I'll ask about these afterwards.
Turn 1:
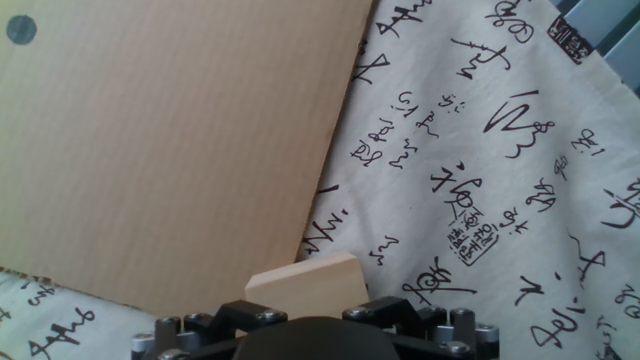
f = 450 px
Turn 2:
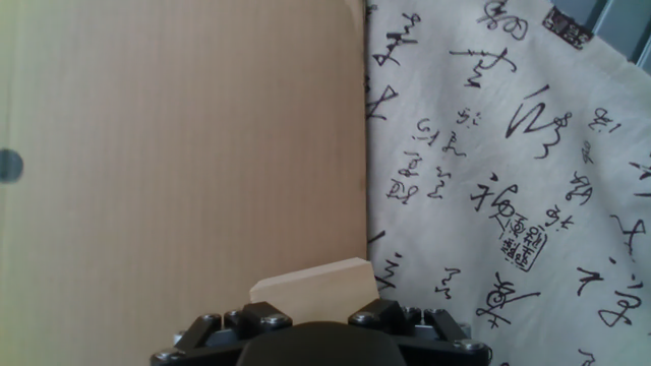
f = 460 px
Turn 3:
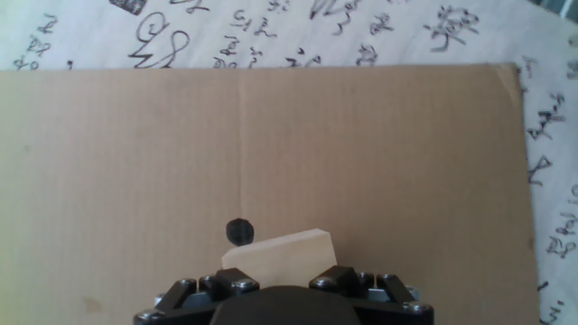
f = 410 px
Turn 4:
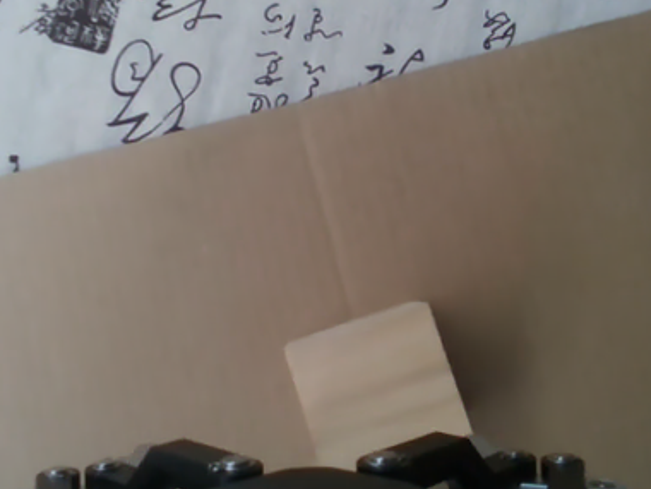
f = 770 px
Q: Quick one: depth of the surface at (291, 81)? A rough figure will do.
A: 379 mm
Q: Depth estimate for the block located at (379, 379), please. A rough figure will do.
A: 319 mm
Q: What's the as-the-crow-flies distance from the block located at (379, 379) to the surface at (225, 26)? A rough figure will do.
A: 188 mm
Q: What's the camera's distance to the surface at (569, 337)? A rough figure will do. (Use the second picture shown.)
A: 303 mm
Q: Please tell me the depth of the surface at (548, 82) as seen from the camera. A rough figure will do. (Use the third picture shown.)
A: 336 mm
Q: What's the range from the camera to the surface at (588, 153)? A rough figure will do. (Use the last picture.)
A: 371 mm
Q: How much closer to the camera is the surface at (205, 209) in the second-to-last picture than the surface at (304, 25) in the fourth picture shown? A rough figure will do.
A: 65 mm
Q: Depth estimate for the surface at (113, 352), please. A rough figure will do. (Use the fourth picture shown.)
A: 365 mm
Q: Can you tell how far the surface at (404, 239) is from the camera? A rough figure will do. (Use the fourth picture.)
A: 368 mm
